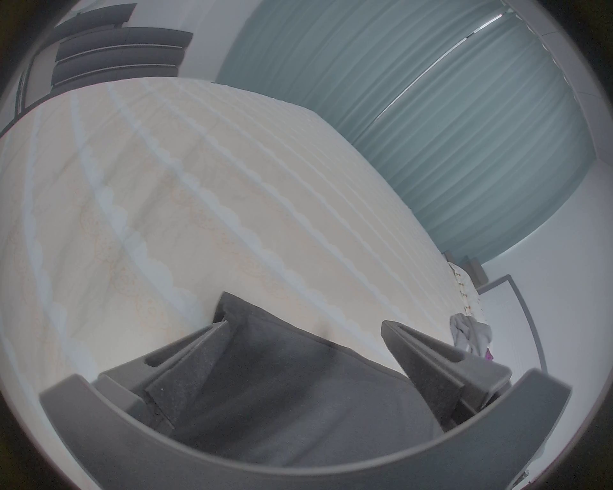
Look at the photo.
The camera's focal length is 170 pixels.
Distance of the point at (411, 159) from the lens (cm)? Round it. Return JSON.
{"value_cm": 106}
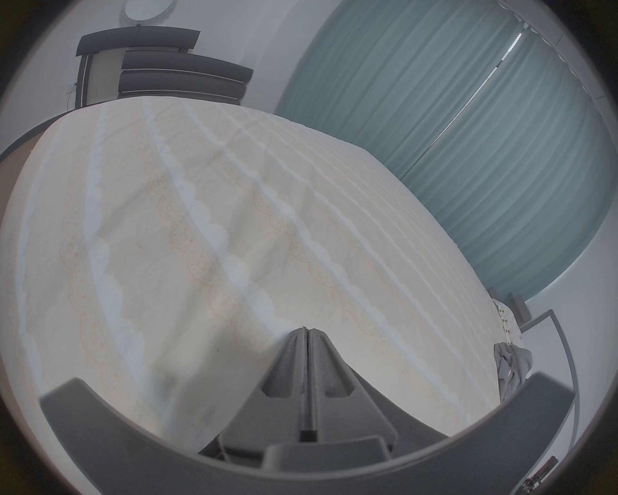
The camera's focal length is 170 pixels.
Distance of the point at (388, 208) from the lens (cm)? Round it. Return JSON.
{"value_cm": 37}
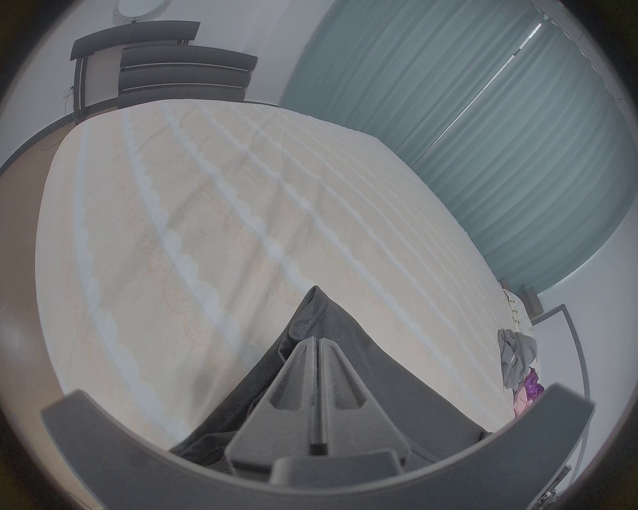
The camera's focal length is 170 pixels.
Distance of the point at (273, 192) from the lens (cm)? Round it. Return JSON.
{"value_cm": 21}
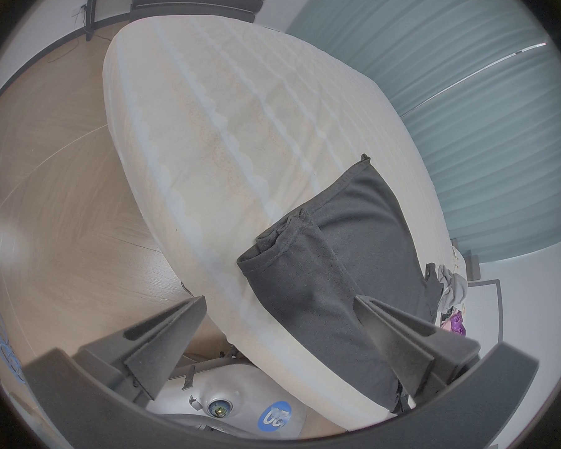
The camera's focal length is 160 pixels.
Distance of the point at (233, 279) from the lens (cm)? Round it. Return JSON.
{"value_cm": 13}
